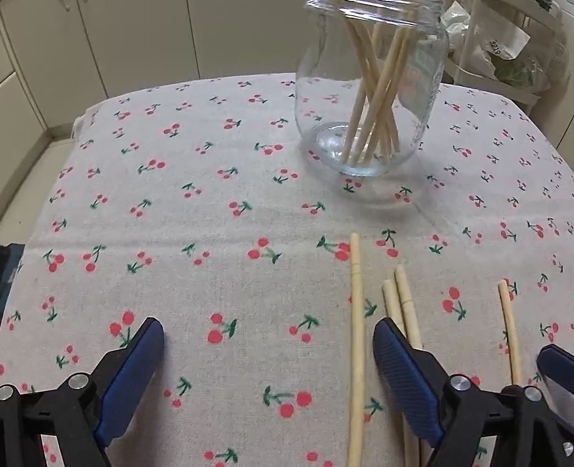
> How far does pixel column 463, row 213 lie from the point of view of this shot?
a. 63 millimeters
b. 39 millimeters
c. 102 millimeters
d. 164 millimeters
d
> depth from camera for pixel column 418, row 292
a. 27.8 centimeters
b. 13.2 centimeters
b
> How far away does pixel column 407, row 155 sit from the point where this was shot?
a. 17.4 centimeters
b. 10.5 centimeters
a
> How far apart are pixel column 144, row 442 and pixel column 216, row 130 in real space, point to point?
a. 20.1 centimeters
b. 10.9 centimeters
a
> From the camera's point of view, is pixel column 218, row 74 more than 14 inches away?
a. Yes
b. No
a
